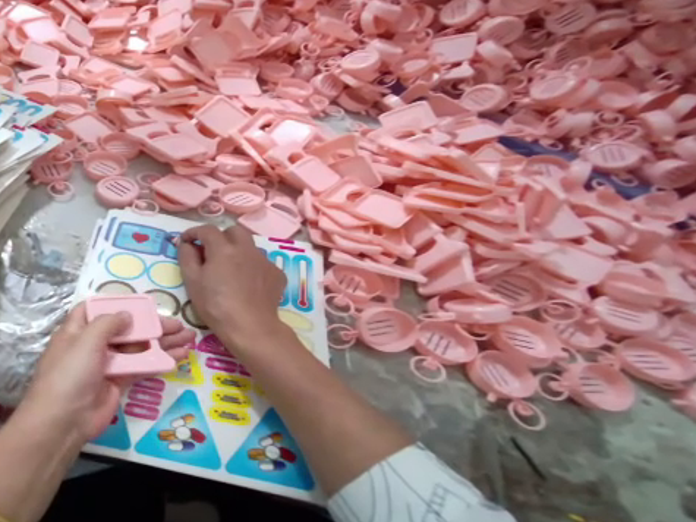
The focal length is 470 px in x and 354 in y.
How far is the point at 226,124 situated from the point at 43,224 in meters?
0.263

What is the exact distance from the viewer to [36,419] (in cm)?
23.4

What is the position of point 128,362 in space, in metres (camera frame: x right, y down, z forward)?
(-0.142, 0.100, 0.318)

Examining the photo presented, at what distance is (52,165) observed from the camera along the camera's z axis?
0.421 meters

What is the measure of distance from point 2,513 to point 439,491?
235mm

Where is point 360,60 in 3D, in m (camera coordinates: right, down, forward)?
(0.024, -0.362, 0.694)

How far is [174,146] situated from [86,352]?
315 mm

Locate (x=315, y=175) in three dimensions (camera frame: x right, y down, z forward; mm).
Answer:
(-28, -122, 550)

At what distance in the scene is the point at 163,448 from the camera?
0.335 meters

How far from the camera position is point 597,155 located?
76.5 centimetres

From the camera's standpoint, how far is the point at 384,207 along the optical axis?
549mm

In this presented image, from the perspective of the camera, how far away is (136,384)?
1.121 ft

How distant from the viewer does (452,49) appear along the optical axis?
2.471 ft

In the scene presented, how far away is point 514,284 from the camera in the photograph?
60.0 centimetres

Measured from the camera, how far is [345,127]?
0.717m

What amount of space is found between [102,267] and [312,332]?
19.7 cm
